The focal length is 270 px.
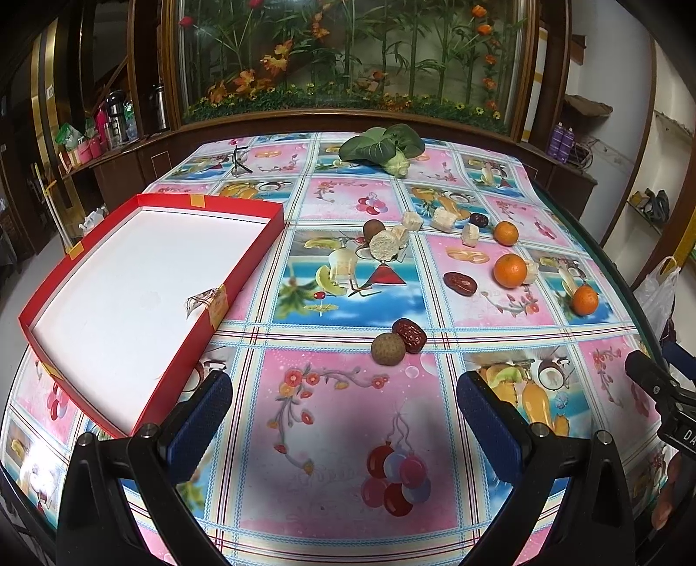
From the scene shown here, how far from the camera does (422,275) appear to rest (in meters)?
0.236

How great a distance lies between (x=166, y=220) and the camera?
281 millimetres

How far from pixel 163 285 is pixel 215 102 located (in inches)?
50.27

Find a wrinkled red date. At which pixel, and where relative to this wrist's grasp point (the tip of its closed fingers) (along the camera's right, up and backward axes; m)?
(410, 334), offset (0.044, 0.008, -0.045)

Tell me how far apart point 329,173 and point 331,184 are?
0.154 feet

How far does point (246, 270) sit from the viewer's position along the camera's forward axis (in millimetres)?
215

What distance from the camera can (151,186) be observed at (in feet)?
1.163

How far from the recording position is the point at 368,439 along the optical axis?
13.9 cm

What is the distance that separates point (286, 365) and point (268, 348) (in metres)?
0.019

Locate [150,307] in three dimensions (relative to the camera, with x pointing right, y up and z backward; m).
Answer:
(-0.167, -0.011, -0.187)

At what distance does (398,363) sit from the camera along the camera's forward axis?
0.175 metres

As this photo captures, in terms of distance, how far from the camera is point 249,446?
131 mm

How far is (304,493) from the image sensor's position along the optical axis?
0.377 feet

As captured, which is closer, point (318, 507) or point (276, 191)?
point (318, 507)

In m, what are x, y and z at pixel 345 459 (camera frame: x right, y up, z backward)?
(0.000, -0.092, -0.130)

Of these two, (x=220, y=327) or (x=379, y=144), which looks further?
(x=379, y=144)

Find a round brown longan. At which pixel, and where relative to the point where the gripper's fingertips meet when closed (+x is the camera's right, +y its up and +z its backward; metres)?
(387, 348), offset (0.027, 0.001, -0.035)

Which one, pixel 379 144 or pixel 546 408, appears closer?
pixel 546 408

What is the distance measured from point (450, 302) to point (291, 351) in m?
0.135

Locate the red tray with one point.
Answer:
[145,290]
